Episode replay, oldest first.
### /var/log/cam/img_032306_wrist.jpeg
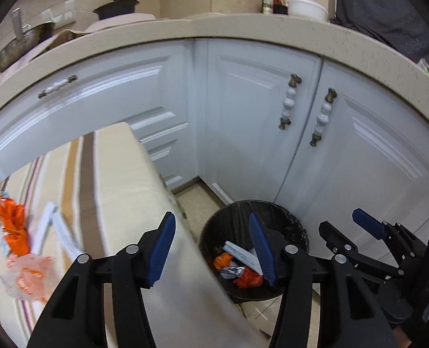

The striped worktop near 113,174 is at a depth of 20.7 cm.
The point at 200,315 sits 10.3 cm from the camera.
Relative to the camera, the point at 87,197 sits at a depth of 17.7 cm.
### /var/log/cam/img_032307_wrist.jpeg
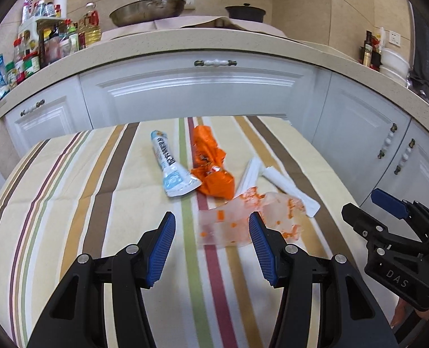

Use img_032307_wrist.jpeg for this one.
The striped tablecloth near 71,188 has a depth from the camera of 21.2 cm.
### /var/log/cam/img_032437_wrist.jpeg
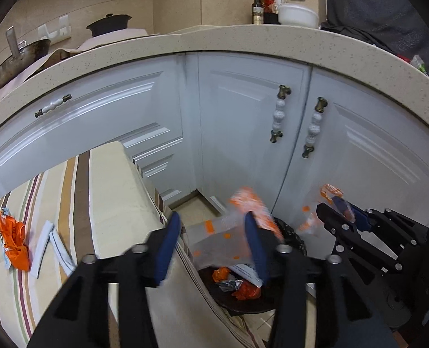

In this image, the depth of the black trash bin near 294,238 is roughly 39.5 cm.
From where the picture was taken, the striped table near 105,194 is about 21.1 cm away.
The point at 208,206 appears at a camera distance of 89.6 cm.
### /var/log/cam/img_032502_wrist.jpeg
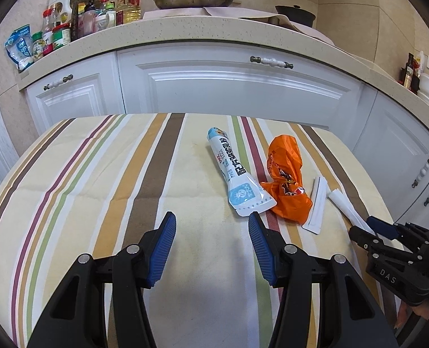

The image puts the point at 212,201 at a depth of 18.7 cm.
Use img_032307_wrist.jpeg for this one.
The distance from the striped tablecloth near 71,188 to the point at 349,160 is 75.1 cm.
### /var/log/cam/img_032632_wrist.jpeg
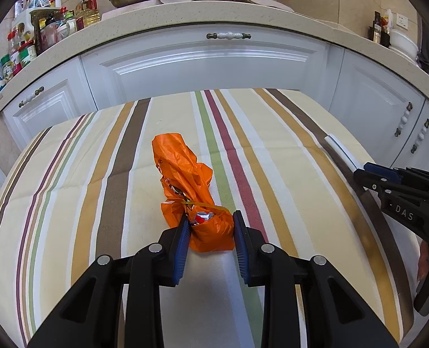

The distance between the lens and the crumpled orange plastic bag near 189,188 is 10.9 cm.
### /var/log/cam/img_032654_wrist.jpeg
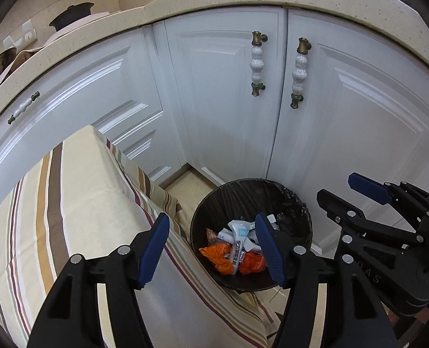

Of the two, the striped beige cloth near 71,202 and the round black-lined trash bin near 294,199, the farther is the round black-lined trash bin.
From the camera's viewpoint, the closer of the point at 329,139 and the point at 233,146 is the point at 329,139.
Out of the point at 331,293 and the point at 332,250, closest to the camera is the point at 331,293.
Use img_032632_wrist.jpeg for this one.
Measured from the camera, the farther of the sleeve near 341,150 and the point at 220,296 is the sleeve near 341,150.
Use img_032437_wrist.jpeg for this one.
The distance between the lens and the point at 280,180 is 39.5 cm.
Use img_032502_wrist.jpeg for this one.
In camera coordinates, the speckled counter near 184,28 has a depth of 27.5 cm.
